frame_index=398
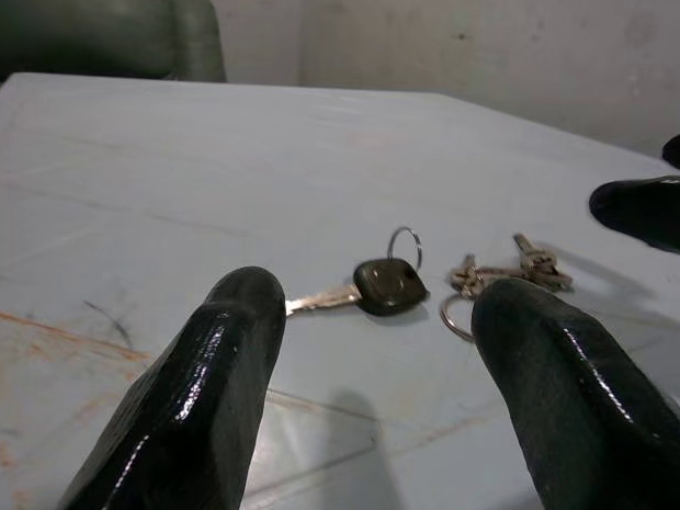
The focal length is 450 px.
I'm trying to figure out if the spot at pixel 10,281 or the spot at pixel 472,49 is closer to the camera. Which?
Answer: spot at pixel 10,281
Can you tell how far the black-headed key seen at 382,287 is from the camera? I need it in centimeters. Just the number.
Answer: 21.6
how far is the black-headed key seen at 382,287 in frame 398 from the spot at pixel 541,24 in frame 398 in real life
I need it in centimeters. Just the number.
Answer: 86.6
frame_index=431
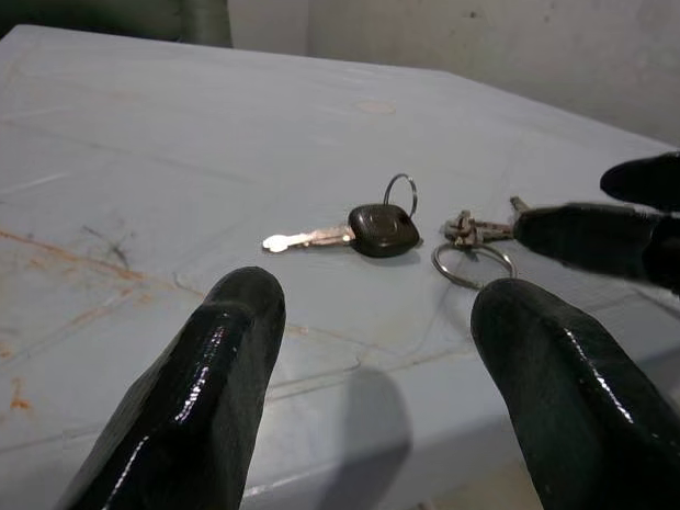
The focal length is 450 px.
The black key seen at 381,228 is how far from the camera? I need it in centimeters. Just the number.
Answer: 22.0
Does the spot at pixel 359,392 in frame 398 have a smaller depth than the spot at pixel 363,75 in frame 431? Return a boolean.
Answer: True
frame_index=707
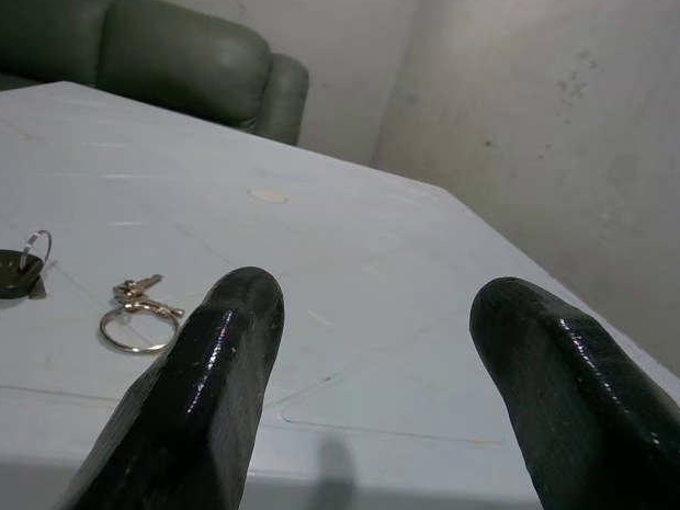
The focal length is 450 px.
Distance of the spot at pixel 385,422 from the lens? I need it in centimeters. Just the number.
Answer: 22.7
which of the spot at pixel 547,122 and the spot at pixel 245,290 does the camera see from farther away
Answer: spot at pixel 547,122
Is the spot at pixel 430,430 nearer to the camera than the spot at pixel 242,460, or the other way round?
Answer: spot at pixel 242,460
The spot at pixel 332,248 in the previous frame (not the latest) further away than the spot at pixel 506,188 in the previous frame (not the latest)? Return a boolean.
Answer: False
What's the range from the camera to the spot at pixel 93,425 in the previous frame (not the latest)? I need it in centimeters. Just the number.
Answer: 12.2
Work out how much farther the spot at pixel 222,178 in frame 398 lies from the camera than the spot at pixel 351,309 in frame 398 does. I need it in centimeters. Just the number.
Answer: 14.1
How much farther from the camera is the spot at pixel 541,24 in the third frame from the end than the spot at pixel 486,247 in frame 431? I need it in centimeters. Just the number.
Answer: 61.3
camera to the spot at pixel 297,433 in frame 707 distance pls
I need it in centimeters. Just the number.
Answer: 20.4
